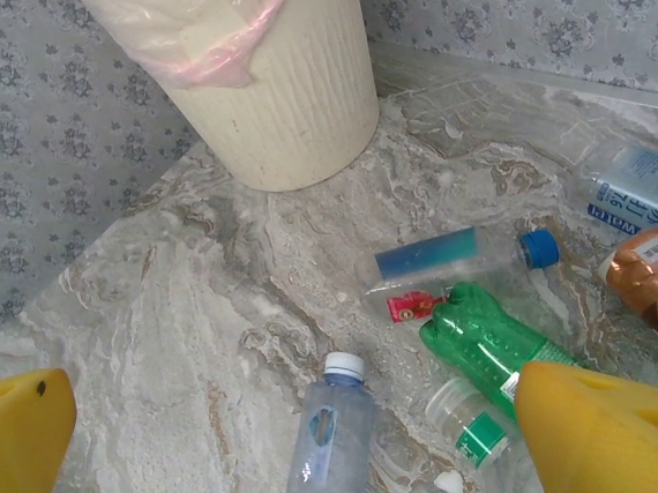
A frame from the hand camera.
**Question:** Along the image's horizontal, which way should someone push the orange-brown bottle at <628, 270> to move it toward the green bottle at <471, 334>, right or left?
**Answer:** left

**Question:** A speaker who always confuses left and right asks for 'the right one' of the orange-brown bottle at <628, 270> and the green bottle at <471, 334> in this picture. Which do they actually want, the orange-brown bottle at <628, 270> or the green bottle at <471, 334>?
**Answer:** the green bottle

